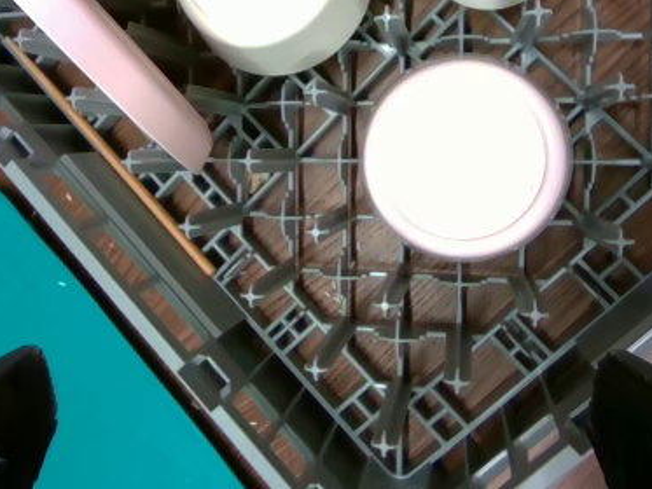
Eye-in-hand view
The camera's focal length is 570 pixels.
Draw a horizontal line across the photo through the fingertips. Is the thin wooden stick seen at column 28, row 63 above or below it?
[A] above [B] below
[A] above
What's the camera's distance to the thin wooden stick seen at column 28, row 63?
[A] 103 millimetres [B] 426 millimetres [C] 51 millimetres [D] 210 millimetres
[B] 426 millimetres
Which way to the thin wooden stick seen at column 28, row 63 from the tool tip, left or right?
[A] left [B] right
[A] left
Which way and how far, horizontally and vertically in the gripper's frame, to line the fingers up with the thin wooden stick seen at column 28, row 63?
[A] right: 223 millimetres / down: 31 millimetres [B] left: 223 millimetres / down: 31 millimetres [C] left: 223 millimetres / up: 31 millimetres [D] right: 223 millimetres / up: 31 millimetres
[B] left: 223 millimetres / down: 31 millimetres
